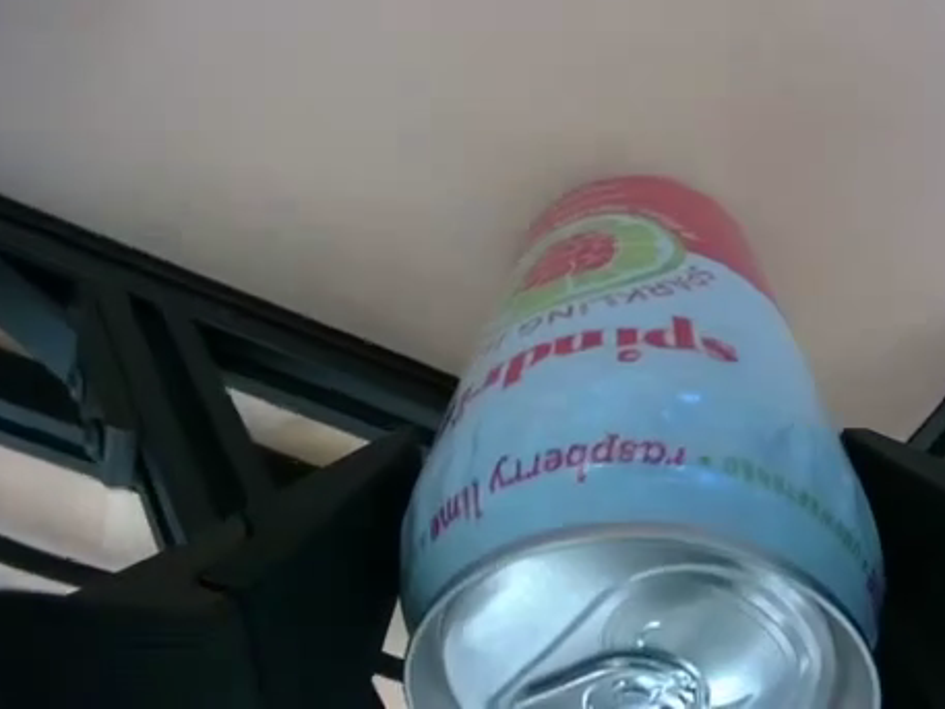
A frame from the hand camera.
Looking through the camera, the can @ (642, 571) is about 2.8 in away.
